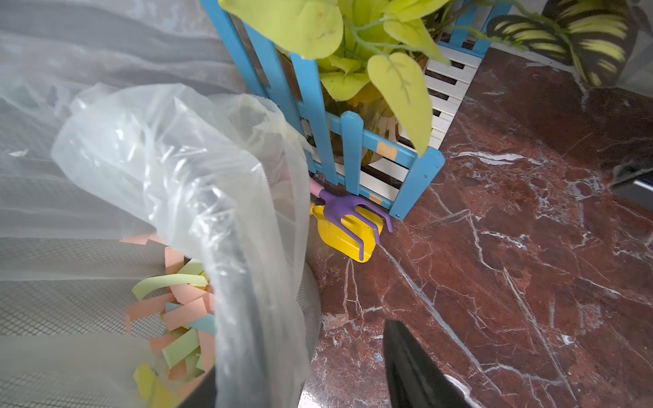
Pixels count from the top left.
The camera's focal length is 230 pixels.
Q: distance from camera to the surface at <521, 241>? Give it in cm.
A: Roughly 30cm.
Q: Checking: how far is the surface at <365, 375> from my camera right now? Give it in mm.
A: Roughly 283mm.
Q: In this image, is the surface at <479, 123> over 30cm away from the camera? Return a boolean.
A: True
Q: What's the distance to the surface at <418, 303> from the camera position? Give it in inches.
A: Roughly 12in.
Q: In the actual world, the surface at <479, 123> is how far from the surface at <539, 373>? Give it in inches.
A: Roughly 12in.
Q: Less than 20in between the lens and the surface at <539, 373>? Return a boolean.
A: True
